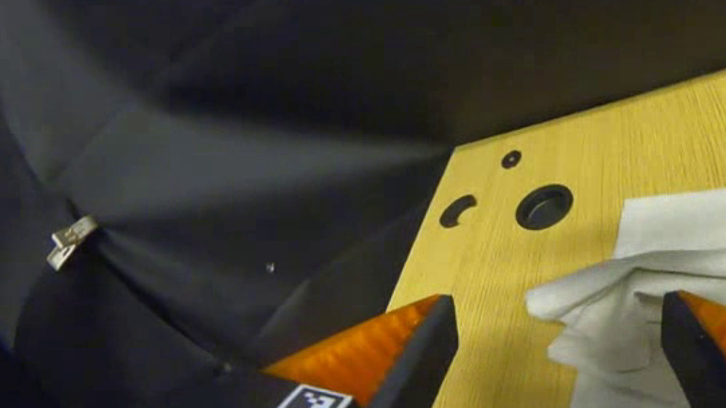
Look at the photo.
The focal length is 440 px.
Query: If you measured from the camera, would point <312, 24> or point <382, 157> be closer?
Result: Point <312, 24>.
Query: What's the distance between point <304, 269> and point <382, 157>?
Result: 20.2 cm.
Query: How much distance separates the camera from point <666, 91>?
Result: 30.9 cm.
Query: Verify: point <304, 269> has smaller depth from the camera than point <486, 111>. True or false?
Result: False.
